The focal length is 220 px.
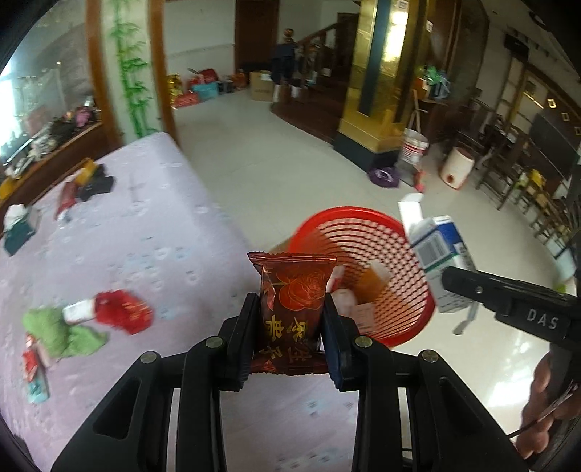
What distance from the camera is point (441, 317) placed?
1016mm

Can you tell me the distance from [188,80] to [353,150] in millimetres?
3420

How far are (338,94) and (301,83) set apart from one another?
0.580 metres

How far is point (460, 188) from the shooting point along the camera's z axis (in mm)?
1899

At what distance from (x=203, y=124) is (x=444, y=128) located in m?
3.396

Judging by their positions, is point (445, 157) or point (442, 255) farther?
point (445, 157)

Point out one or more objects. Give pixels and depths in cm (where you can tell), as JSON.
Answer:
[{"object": "crumpled red wrapper", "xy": [124, 310], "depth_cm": 21.0}, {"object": "green cloth", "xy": [58, 330]}, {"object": "lilac flower-patterned bed cover", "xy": [127, 232], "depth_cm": 31.3}]

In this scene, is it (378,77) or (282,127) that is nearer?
(378,77)

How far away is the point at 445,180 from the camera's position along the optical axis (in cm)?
191.0

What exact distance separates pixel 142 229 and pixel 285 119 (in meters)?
2.592

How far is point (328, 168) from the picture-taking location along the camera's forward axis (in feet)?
5.944

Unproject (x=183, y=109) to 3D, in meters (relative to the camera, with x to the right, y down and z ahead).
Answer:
(-1.718, -2.147, 2.870)

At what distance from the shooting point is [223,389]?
0.065m

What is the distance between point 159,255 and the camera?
11.39 inches

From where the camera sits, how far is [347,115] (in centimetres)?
170.1

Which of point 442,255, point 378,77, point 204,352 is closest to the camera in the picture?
point 204,352

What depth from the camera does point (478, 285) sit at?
4.21 inches

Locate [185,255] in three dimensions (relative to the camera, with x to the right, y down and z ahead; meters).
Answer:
(-0.147, 0.020, 0.292)
